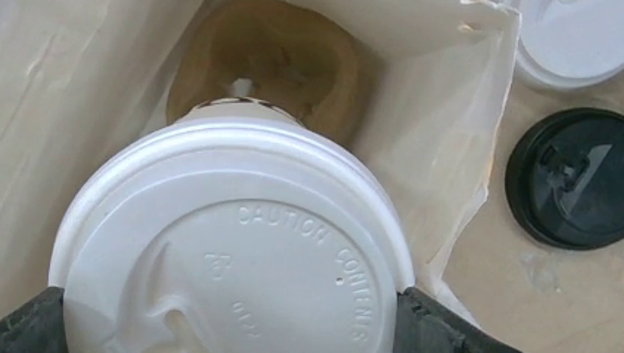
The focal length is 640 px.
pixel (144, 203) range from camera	13cm
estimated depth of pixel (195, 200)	13cm
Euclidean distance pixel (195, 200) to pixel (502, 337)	36cm
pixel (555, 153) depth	41cm
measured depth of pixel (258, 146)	14cm
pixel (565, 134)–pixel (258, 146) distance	32cm
